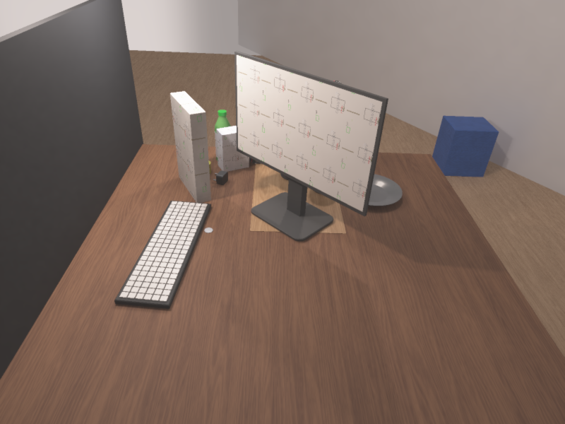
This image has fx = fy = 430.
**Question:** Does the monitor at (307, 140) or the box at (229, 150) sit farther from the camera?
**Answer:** The farther one is the box.

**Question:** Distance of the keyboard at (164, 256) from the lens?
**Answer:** Close to 111.7 cm.

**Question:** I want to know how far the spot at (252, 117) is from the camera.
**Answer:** Depth: 126.8 cm.

